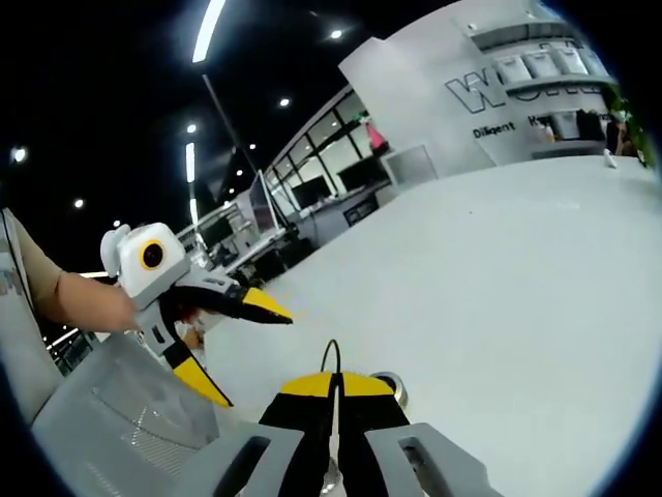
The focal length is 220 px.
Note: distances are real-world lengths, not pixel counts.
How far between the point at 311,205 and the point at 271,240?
2.001 m

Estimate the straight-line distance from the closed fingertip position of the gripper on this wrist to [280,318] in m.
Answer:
0.078

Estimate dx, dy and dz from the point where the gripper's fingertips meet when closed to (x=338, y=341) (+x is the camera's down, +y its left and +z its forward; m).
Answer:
(0.035, -0.003, 0.134)

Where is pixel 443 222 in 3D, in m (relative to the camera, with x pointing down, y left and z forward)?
(-0.093, -0.250, 0.449)

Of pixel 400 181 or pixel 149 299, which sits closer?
pixel 149 299

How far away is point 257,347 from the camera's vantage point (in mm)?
333

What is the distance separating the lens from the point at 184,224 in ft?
13.325

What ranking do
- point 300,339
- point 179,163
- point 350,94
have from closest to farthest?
point 300,339 < point 179,163 < point 350,94

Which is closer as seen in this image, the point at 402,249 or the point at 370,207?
the point at 402,249

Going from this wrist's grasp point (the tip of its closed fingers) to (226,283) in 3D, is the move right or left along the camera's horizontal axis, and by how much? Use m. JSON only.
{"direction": "left", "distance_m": 0.110}

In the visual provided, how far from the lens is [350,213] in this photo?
2.145 m

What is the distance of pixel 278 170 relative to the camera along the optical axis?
4.464 metres

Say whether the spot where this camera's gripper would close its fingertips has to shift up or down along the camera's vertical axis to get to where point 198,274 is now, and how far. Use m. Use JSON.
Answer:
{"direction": "up", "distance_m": 0.049}

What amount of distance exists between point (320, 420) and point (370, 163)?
3117 mm

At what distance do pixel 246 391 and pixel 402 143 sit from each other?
2.584 m

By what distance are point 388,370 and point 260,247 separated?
2.101 feet

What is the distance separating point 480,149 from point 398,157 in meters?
1.052

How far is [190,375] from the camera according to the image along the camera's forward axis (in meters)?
0.126

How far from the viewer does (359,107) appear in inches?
108.25

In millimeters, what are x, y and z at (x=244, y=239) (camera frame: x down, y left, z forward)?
(-467, 1777, 4120)

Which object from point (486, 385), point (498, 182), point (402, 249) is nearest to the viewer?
point (486, 385)

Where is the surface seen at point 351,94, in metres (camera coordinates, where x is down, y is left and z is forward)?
(-2.629, -0.277, 2.676)

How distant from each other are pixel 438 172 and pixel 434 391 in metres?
1.824

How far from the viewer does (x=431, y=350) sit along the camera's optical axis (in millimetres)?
178

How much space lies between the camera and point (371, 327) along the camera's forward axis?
25.4 centimetres

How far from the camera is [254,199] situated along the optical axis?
2.933 feet
